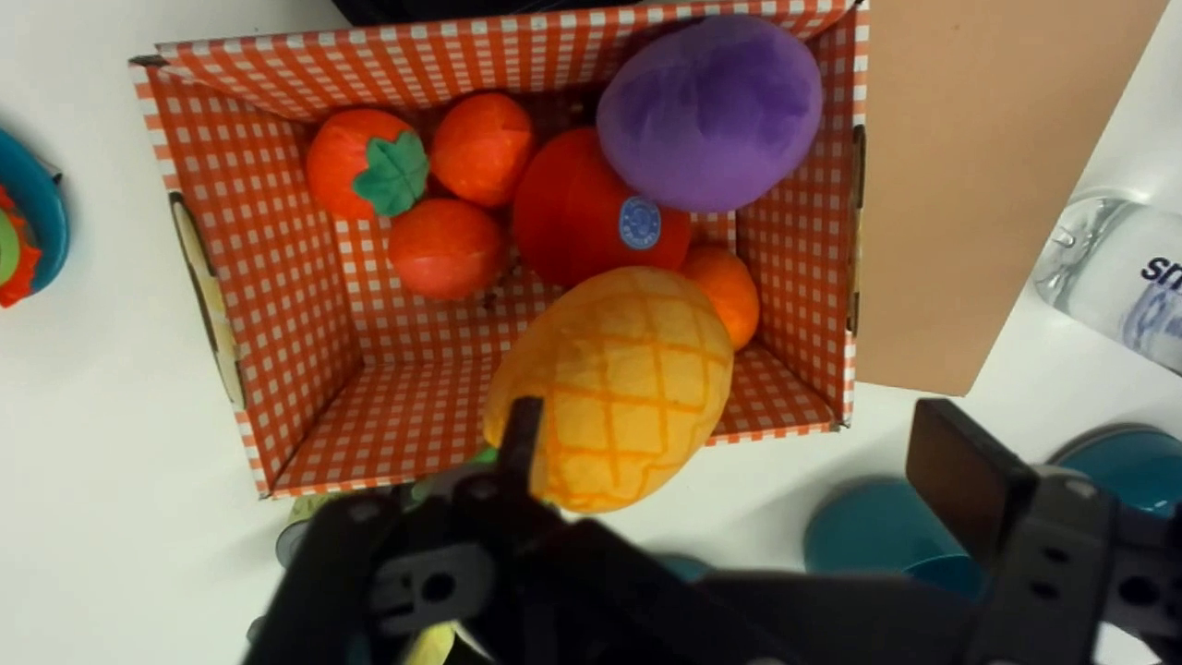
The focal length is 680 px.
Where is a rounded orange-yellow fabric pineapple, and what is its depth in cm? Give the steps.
Pixel: (627, 383)
Edge pixels: (544, 311), (684, 465)
Apparent size = √((684 − 544)² + (465 − 311)²) = 208 px
Physical size ≈ 7.5 cm
Depth = focal length × physical size ÷ apparent size = 680 × 7.5 ÷ 208 = 24.5 cm
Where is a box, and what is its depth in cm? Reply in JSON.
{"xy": [267, 230], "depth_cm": 29.4}
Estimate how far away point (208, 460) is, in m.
0.409
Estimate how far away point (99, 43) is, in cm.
31.2
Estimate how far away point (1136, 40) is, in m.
0.350
